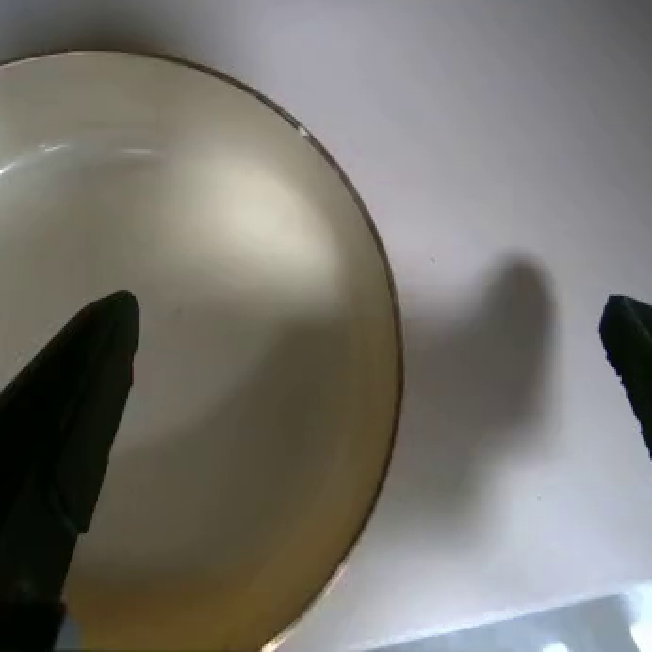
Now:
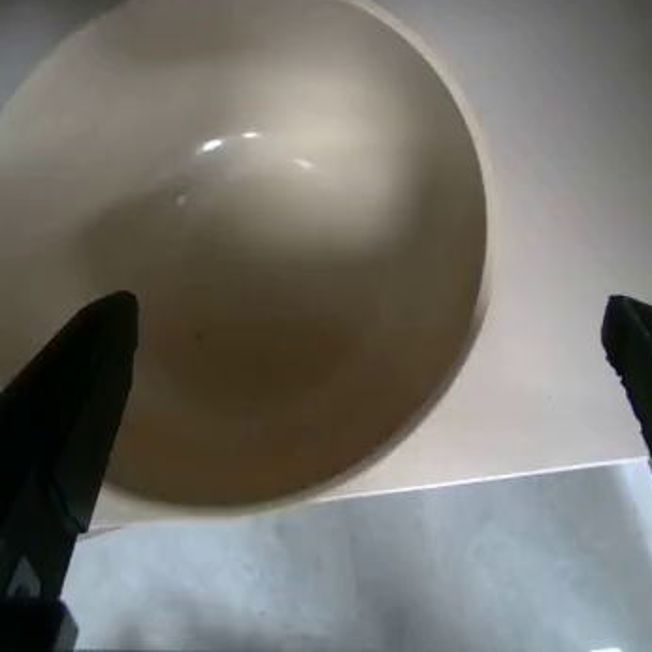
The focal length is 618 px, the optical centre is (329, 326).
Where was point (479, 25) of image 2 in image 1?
out of view
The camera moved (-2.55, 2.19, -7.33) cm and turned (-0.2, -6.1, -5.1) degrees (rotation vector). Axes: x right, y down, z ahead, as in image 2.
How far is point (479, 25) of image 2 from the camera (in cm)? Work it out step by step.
Match in image 1: out of view, so can't triangulate
Depth by eye ≈ 21.9 cm
